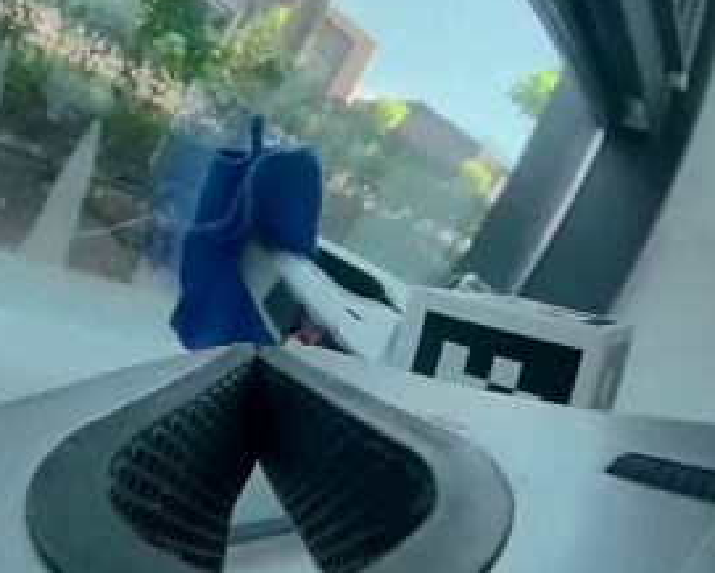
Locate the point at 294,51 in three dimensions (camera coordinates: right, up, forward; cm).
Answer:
(-4.2, 17.7, 26.6)

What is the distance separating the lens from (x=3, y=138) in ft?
0.617

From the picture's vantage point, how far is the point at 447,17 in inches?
12.60

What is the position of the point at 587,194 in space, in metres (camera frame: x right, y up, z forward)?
(0.347, 0.117, 0.582)

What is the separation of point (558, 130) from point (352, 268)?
0.461 meters

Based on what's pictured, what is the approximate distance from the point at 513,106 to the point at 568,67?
0.093 m

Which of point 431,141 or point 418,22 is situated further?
point 431,141

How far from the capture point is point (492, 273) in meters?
0.641

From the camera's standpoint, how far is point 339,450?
0.090 metres

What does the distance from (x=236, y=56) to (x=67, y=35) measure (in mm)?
122

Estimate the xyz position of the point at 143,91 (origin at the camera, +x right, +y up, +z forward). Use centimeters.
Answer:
(-14.5, 13.0, 22.3)

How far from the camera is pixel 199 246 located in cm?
21.5

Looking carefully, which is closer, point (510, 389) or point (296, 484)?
point (296, 484)

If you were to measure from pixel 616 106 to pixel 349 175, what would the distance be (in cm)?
42.3

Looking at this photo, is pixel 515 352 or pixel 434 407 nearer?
pixel 434 407

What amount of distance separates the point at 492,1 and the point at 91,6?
1.195ft

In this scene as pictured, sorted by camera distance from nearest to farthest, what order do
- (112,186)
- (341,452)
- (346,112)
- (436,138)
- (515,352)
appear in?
(341,452)
(515,352)
(112,186)
(346,112)
(436,138)

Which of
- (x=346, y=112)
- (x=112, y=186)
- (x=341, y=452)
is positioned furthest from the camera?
(x=346, y=112)

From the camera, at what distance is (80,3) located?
158 millimetres

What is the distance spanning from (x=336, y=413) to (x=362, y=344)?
0.081 m

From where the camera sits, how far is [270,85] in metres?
0.275

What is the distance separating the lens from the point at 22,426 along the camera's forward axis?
60 mm

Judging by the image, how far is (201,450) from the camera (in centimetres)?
8.9
